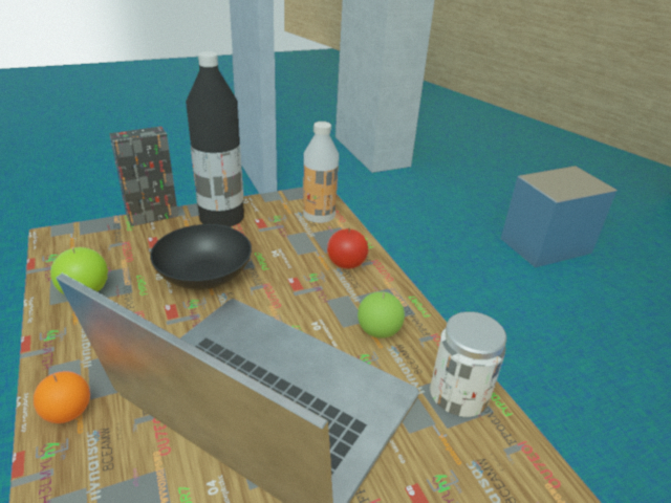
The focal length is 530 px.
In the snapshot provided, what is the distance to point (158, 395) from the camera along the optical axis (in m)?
0.587

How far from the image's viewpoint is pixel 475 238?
8.618 feet

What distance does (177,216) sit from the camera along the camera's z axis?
3.405 feet

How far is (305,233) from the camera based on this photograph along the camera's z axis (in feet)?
3.324

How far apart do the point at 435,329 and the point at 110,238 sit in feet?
1.976

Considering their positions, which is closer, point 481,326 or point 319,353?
point 481,326

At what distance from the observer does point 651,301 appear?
2.281 meters

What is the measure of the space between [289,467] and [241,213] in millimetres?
615

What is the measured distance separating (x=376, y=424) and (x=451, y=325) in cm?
15.2

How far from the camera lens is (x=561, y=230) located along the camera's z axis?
2.361 m

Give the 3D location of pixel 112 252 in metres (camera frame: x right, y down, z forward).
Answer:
(-0.392, 0.001, 0.933)

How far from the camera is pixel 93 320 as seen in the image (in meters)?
0.556

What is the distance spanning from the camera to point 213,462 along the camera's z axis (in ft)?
1.994

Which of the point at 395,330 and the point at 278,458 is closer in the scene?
the point at 278,458

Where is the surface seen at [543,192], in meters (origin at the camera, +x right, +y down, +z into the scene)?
(0.906, -0.258, 2.307)

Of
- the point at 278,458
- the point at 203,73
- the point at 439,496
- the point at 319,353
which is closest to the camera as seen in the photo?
the point at 278,458

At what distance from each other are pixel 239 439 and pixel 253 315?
11.26 inches
